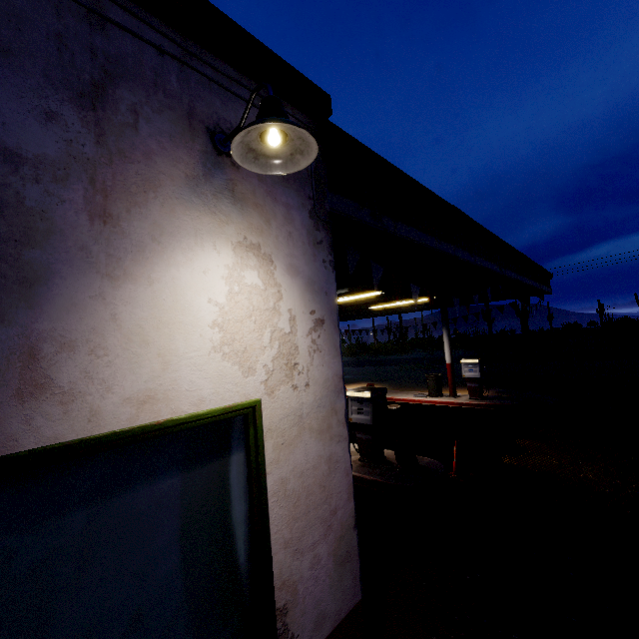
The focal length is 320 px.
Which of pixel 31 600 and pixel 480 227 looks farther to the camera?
pixel 480 227

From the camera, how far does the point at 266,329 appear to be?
217cm

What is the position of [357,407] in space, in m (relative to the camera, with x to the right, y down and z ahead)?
(0.84, 1.93, 6.97)

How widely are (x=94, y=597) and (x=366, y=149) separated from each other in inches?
148

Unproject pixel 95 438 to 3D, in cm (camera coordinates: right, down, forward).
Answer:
(-98, 52, 140)

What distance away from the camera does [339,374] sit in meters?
2.68

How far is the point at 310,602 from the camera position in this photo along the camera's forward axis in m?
2.19

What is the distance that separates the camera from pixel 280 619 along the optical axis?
2006 mm

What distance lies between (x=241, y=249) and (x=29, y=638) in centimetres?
200

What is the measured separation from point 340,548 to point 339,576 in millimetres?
188

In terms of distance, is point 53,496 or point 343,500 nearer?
point 53,496

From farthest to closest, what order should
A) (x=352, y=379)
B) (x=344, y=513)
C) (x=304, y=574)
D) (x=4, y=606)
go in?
(x=352, y=379) > (x=344, y=513) > (x=304, y=574) > (x=4, y=606)

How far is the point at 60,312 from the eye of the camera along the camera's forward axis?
138 cm

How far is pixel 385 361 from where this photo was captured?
3200 centimetres

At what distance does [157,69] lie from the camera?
1.81 m

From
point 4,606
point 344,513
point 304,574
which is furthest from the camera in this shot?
point 344,513

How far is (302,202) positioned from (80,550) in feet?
8.02

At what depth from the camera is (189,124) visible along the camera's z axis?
191cm

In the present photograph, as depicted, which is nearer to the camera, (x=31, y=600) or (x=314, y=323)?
(x=31, y=600)

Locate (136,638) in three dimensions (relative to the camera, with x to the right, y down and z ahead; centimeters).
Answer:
(-86, 149, 149)

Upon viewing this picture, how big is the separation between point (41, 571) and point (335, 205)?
9.51ft

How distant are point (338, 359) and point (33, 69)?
2.40 metres

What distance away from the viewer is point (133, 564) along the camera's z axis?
4.97 ft
